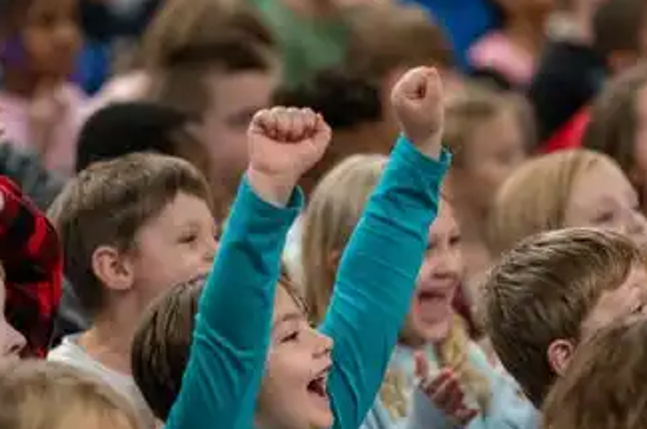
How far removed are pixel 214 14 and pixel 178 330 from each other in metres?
6.43

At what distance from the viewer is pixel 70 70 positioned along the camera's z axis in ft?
55.0

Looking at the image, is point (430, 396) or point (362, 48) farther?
point (362, 48)

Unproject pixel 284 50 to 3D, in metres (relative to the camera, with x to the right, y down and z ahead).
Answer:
(-0.13, -0.55, 18.48)

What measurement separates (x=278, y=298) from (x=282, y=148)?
0.49 metres

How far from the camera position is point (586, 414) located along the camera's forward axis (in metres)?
7.81

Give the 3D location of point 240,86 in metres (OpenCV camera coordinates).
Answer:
(-0.22, -0.34, 14.65)

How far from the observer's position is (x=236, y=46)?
583 inches

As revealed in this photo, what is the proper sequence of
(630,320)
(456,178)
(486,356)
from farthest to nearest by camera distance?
1. (456,178)
2. (486,356)
3. (630,320)

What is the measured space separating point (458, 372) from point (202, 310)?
235cm

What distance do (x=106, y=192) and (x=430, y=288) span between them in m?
0.97

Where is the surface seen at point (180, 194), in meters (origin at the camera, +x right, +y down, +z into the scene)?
(-0.27, -0.04, 10.20)

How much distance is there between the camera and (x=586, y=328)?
902 cm

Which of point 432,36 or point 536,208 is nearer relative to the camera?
point 536,208

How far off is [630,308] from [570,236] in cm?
20

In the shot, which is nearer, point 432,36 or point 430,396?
point 430,396

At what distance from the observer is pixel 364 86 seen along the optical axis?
13.9 meters

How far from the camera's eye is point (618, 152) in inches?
547

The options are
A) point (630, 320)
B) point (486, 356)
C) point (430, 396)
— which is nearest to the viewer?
point (630, 320)

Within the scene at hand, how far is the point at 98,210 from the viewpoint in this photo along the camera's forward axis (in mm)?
10207

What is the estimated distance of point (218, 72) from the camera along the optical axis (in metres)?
14.7

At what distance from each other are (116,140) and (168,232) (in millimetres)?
2487

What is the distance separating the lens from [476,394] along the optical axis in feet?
35.8
